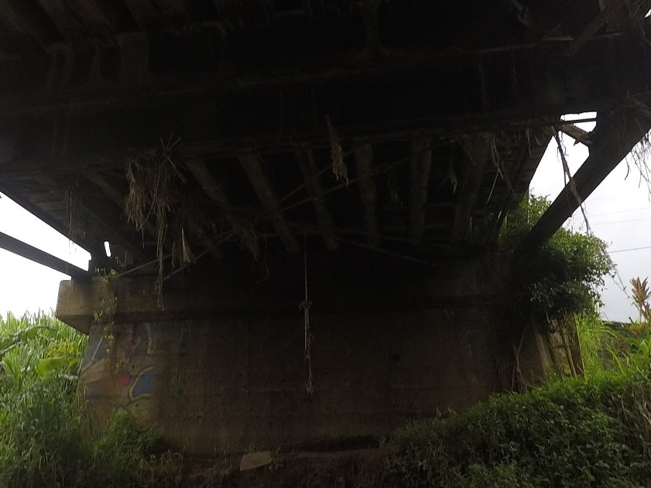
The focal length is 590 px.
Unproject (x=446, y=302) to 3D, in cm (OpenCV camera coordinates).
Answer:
(139, 69, 702)

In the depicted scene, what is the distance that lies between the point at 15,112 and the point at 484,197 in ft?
14.6

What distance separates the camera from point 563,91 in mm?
3579

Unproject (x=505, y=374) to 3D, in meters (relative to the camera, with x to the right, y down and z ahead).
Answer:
(2.00, 1.47, 6.70)

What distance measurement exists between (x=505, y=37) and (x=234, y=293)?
4.63m

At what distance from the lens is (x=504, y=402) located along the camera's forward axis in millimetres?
5736

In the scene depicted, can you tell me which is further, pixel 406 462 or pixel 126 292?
pixel 126 292

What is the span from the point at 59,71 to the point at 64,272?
4.40 metres

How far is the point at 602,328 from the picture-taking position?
26.9 ft

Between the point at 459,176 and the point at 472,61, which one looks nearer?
the point at 472,61

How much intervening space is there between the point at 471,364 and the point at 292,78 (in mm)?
4402

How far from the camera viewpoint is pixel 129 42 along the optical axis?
3609mm

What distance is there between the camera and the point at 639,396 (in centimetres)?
548

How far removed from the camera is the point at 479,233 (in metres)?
7.02

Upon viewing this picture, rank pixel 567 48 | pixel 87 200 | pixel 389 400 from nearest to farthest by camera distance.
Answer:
pixel 567 48, pixel 87 200, pixel 389 400

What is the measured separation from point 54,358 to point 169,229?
132 inches

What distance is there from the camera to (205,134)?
12.6ft

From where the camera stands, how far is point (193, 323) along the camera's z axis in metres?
7.16

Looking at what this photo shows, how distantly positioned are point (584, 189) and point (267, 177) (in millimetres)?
2484

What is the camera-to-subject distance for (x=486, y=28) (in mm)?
3448

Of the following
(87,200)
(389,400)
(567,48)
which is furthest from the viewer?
(389,400)

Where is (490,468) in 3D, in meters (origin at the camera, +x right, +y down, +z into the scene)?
(1.46, 2.01, 5.29)

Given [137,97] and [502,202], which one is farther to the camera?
[502,202]
